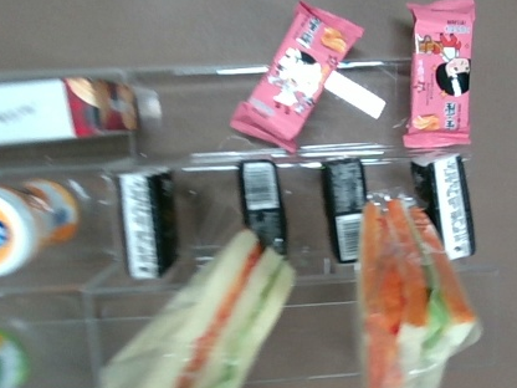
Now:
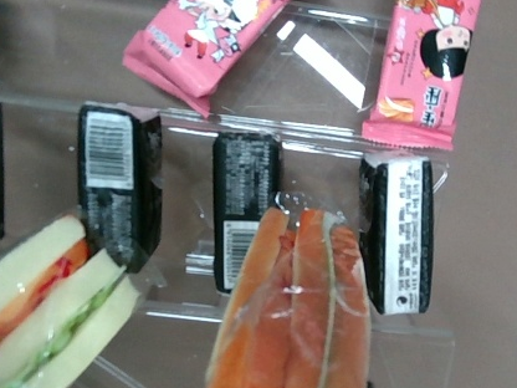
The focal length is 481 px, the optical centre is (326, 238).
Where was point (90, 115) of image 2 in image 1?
[245, 165]
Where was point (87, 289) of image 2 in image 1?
[267, 271]
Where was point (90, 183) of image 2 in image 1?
[250, 208]
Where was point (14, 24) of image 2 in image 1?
[143, 112]
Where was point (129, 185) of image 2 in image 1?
[276, 205]
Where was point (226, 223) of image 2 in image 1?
[337, 218]
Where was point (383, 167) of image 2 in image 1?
[431, 165]
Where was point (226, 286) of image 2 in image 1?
[343, 259]
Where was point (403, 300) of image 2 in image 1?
[458, 248]
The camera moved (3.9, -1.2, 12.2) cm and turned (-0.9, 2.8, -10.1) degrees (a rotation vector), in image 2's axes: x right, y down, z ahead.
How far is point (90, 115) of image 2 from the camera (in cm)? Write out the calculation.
Same point in image 1: (245, 165)
Lens distortion: small
Without the rotation = (245, 165) rotated by (0.9, -2.8, 10.1) degrees = (235, 141)
Disparity in x = 235 - 90 = 145 px
Pixels from centre = 235 - 326 = -91 px
Depth = (focal length × move right - pixels from centre × move ahead) / disparity = (481 × 3.9 - (-91) × 12.2) / 145 = (1875.9 - (-1110.2)) / 145 = 2986.1 / 145 = 20.6 cm
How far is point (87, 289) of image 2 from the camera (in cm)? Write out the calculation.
Same point in image 1: (267, 271)
Lens distortion: small
Without the rotation = (267, 271) rotated by (0.9, -2.8, 10.1) degrees = (239, 251)
Disparity in x = 239 - 87 = 152 px
Pixels from centre = 239 - 326 = -87 px
Depth = (focal length × move right - pixels from centre × move ahead) / disparity = (481 × 3.9 - (-87) × 12.2) / 152 = (1875.9 - (-1061.4)) / 152 = 2937.3 / 152 = 19.3 cm
